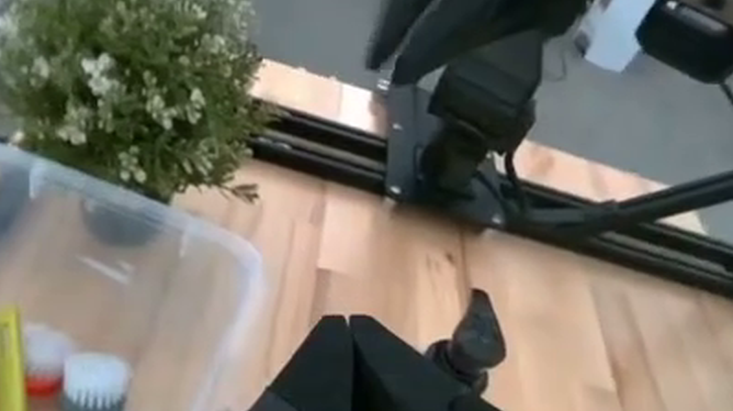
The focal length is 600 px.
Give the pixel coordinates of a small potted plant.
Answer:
(118, 65)

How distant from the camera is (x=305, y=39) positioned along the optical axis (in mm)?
2618

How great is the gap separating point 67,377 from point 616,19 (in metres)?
3.50

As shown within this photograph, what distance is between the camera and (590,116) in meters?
2.97

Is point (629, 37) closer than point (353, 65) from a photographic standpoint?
No

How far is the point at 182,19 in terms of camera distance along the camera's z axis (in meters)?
0.34

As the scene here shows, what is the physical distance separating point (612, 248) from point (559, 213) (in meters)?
0.07

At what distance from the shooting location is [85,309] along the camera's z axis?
1.340 feet

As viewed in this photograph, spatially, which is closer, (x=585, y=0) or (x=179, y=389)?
(x=585, y=0)

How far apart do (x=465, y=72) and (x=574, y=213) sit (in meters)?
0.20

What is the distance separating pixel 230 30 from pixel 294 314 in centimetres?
22.4

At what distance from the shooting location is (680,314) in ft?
2.11

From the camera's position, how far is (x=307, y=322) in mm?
471

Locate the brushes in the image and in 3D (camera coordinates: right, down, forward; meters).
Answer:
(94, 386), at (-0.162, 0.108, 0.333)

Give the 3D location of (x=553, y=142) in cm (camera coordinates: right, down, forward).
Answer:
(79.2, -26.6, 268.0)

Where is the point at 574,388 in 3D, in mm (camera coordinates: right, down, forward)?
(175, 156, 519)

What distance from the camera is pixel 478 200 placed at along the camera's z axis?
0.62 m

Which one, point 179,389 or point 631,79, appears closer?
point 179,389

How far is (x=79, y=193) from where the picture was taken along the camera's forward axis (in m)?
0.30
